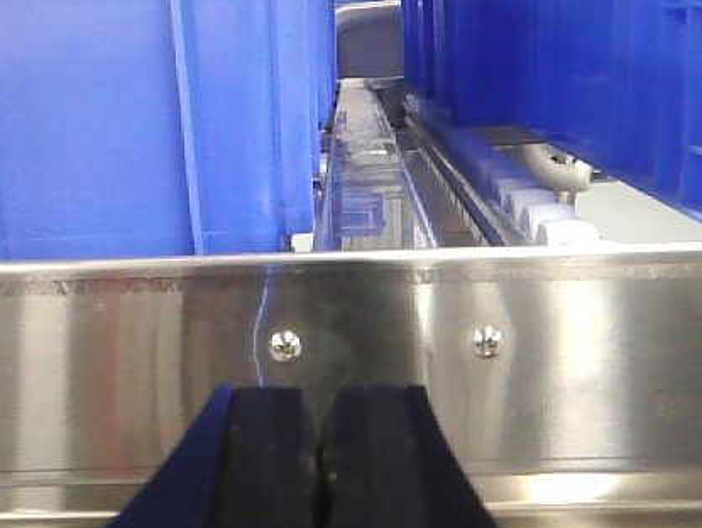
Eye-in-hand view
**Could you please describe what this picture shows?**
A dark two-fingered gripper points toward a shiny metal panel, with blue plastic containers and a row of white rounded parts behind it.

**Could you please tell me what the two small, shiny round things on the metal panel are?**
Screw or rivet heads

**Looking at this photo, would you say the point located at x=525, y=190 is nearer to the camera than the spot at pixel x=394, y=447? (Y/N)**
N

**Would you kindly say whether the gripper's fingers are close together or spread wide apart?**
The gripper's fingers are close together, nearly shut.

